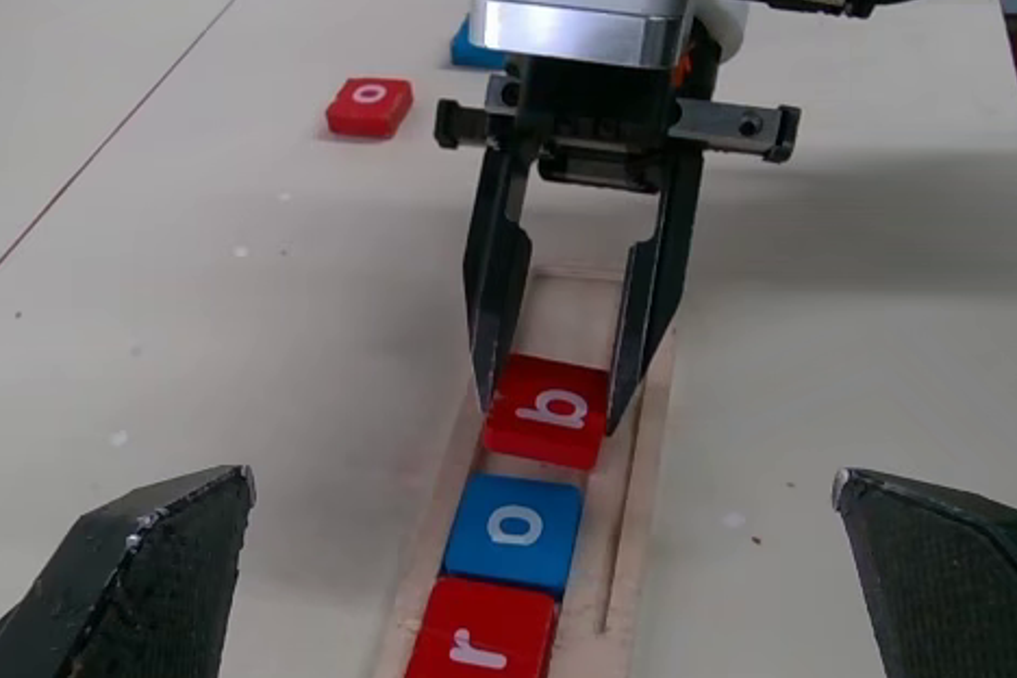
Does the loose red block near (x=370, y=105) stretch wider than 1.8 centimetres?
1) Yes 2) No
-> 1
